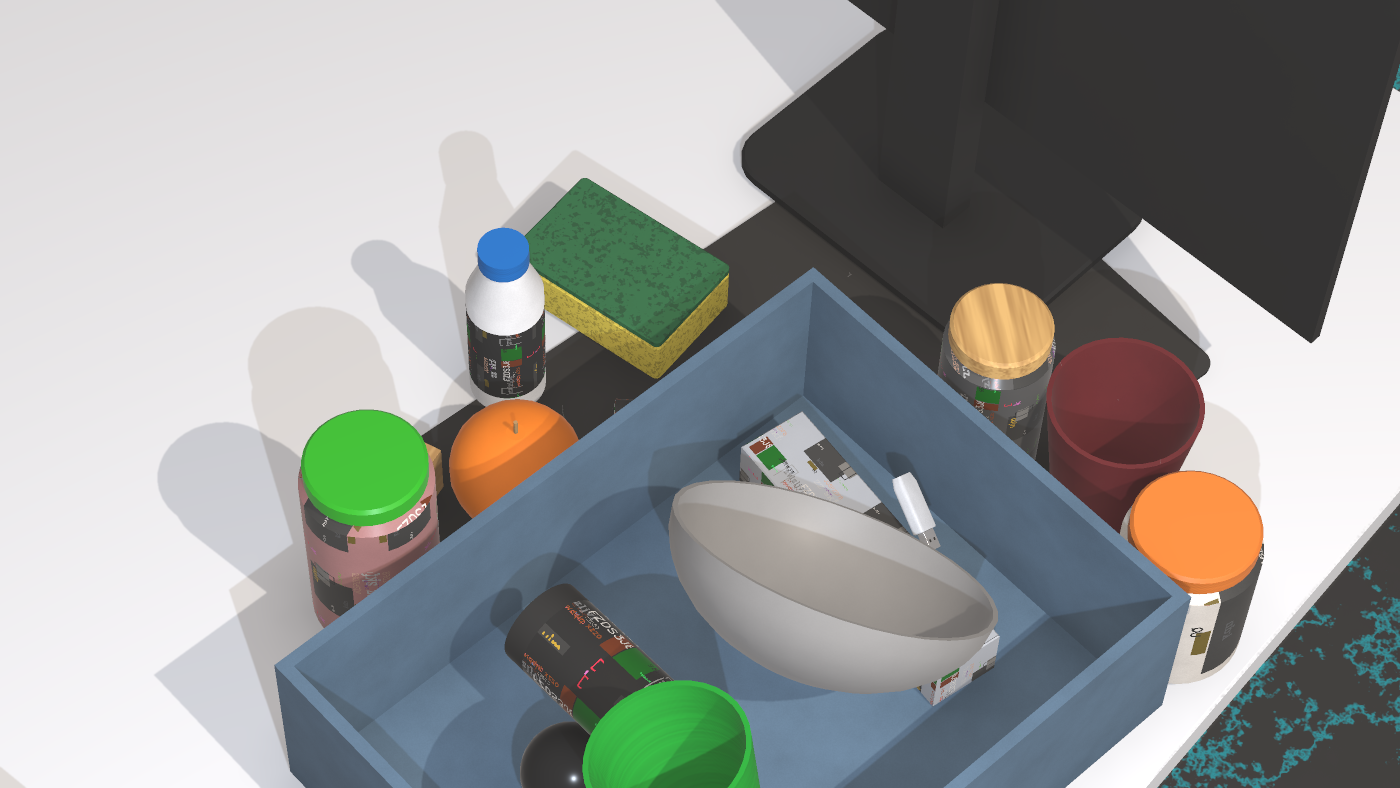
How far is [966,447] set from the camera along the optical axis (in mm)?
2001

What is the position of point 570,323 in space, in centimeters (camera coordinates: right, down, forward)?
(-8.0, -4.3, 215.0)

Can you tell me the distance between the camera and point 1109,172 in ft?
6.78

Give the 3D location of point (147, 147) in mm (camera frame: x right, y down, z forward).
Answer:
(-352, -157, 2228)

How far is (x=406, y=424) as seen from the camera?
6.337ft

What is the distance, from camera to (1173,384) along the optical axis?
2.04m

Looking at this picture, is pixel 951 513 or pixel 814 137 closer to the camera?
pixel 951 513

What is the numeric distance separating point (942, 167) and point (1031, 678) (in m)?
0.33

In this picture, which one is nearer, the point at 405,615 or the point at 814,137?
the point at 405,615

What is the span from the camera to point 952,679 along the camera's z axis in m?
1.99

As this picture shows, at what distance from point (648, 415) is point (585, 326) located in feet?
0.55

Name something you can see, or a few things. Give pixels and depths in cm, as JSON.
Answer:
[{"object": "plug", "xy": [915, 509], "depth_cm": 201.7}, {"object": "sponge", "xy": [625, 277], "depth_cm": 212.7}]

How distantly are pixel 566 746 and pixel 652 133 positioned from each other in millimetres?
486

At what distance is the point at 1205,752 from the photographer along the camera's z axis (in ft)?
9.02

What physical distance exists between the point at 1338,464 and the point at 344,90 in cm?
67.6

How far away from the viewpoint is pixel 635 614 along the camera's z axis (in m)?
2.04

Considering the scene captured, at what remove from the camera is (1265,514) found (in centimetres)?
209.2
